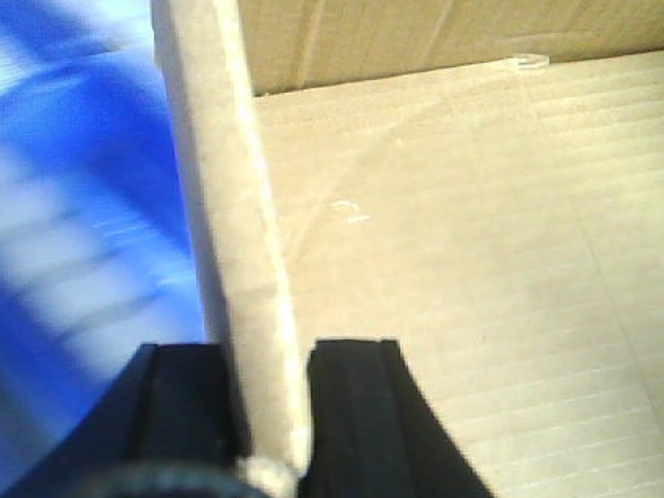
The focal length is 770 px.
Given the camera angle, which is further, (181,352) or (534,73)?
(534,73)

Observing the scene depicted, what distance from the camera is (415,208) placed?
1.032ft

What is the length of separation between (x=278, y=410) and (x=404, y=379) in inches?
0.76

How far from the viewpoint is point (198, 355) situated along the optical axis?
0.107m

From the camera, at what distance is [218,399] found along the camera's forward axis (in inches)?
3.93

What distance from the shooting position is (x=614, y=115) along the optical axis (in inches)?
13.78

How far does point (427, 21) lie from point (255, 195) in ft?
0.713

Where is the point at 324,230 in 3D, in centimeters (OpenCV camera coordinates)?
(-0.3, -0.7, 30.2)

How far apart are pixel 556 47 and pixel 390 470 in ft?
0.972

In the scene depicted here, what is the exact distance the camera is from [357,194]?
0.312 m

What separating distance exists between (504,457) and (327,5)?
0.564ft

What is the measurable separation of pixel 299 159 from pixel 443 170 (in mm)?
60

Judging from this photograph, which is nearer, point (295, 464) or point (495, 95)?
point (295, 464)

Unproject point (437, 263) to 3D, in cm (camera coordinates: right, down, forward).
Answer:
(4.0, 0.5, 30.7)

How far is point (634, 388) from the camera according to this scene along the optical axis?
30.5cm

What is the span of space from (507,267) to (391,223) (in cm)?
4.7

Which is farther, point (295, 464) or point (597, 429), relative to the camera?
point (597, 429)

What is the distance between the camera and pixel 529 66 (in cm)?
34.5

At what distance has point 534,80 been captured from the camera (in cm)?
34.5

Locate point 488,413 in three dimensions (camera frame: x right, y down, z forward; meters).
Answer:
(0.055, 0.058, 0.291)

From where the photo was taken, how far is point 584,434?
11.66 inches
